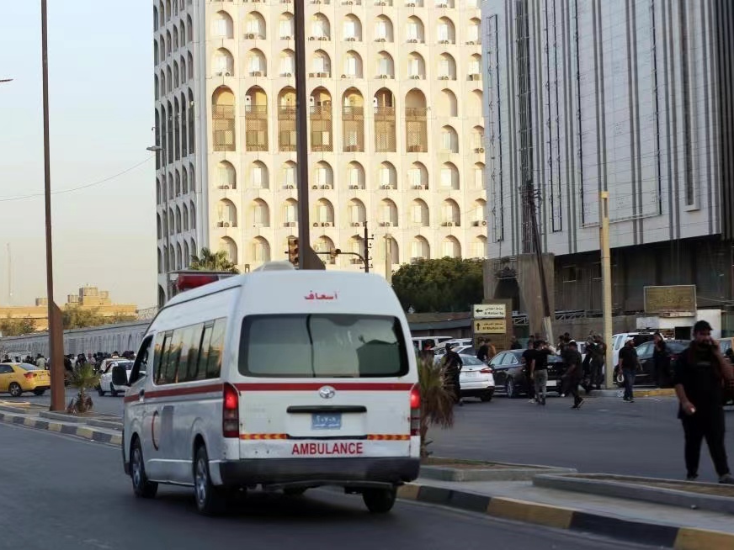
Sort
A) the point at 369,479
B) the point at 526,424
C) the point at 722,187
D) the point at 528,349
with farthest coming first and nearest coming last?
the point at 722,187 → the point at 528,349 → the point at 526,424 → the point at 369,479

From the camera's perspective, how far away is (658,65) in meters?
78.7

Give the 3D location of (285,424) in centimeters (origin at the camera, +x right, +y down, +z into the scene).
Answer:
(-70, 129, 1227)

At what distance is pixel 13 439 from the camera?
90.5ft

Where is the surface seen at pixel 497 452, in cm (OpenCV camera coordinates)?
(191, 260, 2072)

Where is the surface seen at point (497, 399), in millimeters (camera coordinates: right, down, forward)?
(3927, 3725, 42499)

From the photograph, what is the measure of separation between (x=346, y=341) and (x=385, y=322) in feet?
1.40

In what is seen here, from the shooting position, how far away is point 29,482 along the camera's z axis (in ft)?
56.3

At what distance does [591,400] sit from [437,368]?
22.1 metres

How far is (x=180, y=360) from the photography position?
556 inches

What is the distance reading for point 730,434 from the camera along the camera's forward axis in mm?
23561

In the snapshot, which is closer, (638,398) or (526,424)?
(526,424)

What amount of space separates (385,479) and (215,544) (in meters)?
2.16

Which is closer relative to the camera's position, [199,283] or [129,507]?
[129,507]

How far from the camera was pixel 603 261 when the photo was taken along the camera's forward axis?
153ft

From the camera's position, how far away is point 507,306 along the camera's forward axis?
66.7 m

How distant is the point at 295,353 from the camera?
12469 mm

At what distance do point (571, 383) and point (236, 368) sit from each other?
23.8 m

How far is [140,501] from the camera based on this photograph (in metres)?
14.8

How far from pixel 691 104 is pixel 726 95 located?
8.07 ft

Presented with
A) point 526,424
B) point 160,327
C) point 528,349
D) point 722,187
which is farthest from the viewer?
point 722,187

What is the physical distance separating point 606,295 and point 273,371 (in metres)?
34.9

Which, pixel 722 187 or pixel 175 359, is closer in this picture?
pixel 175 359
